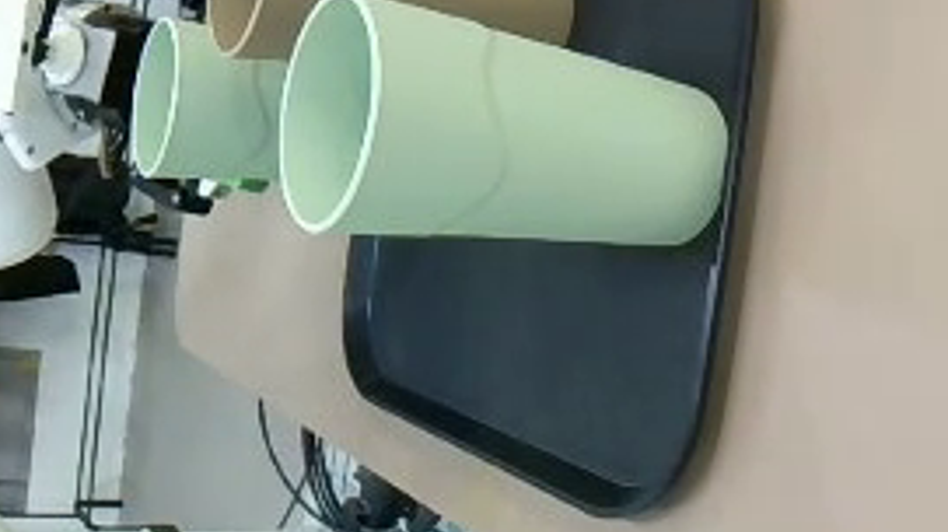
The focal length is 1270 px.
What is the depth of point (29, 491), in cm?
435.0
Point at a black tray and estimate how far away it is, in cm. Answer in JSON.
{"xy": [561, 362], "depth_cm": 57.7}
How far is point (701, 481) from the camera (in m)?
0.48
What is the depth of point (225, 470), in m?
3.55
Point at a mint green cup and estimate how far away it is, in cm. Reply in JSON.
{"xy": [428, 124], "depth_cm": 40.9}
